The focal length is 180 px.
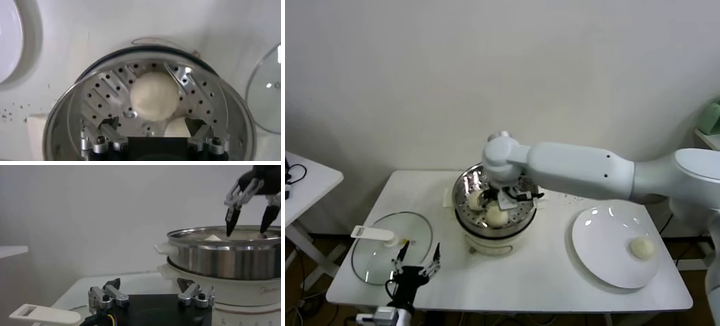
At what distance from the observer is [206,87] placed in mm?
292

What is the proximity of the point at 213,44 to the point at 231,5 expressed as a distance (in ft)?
0.302

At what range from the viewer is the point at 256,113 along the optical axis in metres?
0.480

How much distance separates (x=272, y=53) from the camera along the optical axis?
16.55 inches

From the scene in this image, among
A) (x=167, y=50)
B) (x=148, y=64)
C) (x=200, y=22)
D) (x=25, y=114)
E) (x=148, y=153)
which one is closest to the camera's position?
(x=148, y=153)

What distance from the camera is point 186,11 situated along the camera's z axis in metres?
0.385

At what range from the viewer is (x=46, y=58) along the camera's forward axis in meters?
0.411

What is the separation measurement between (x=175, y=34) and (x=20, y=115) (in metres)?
0.439

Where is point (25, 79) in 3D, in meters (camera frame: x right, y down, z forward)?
(-0.274, -0.003, 0.426)

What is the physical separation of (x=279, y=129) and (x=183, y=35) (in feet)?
1.340

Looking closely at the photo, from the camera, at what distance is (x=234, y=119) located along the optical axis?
0.283m

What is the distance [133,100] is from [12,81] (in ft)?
1.113

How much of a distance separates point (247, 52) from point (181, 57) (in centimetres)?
28.8

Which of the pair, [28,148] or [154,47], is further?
[28,148]

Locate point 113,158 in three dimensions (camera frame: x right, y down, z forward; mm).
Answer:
(-20, 59, 134)

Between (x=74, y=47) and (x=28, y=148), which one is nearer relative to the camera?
(x=74, y=47)

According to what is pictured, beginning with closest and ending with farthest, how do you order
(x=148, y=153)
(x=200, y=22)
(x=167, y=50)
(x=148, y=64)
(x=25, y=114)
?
(x=148, y=153)
(x=167, y=50)
(x=148, y=64)
(x=200, y=22)
(x=25, y=114)

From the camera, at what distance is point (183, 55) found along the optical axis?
0.228 m

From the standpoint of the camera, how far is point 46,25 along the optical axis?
1.265ft

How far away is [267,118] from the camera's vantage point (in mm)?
487

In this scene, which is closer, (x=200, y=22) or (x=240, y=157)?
(x=240, y=157)

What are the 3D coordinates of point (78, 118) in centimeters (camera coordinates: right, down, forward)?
(-10.9, 6.7, 31.0)

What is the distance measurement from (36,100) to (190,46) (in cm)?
40.0
